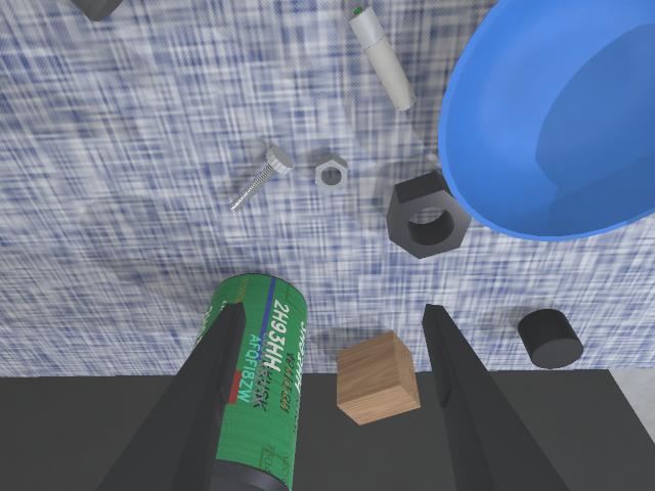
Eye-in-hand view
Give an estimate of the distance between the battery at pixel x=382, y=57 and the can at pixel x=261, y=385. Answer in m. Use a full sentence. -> Taking depth into account, the battery at pixel x=382, y=57 and the can at pixel x=261, y=385 are 0.159m apart.
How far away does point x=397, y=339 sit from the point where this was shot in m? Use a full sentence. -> Relative to the camera, point x=397, y=339 sits at a depth of 0.285m.
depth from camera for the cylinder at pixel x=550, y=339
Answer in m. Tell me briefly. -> The camera depth at the cylinder at pixel x=550, y=339 is 0.248m.
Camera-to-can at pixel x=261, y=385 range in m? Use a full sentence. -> The can at pixel x=261, y=385 lies at roughly 0.191m from the camera.
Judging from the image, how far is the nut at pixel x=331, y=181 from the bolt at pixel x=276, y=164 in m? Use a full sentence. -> The distance separating the nut at pixel x=331, y=181 and the bolt at pixel x=276, y=164 is roughly 0.032m.
